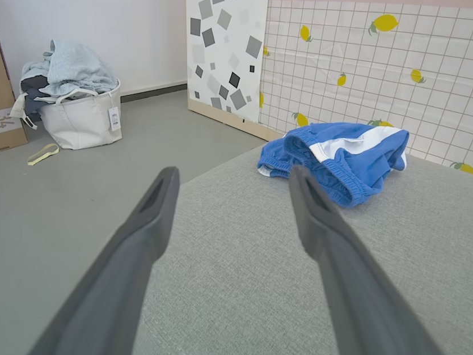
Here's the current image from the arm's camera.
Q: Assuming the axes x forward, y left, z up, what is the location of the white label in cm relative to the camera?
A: (133.2, 50.5, 20.2)
